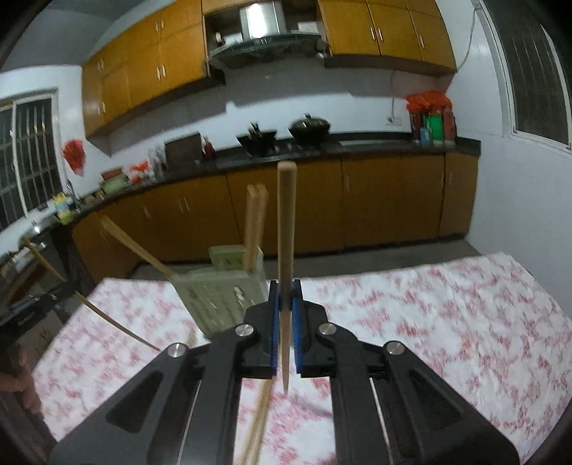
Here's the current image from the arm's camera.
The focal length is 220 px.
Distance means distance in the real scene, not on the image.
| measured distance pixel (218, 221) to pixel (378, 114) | 165 cm |
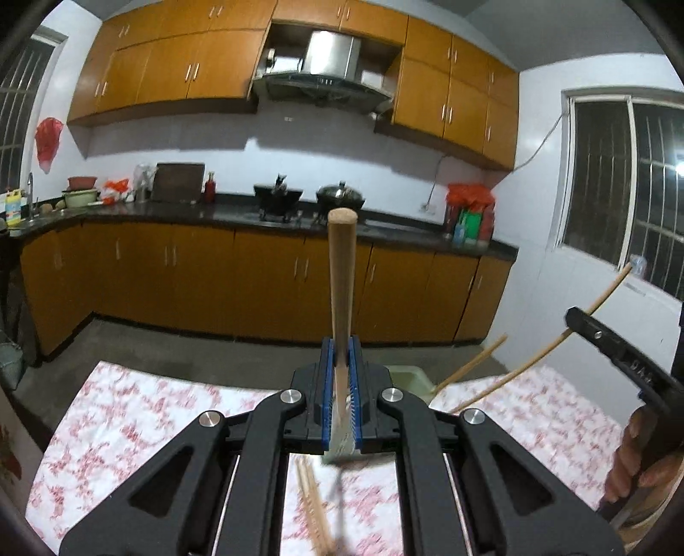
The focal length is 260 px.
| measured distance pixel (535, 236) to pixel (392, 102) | 139 cm |
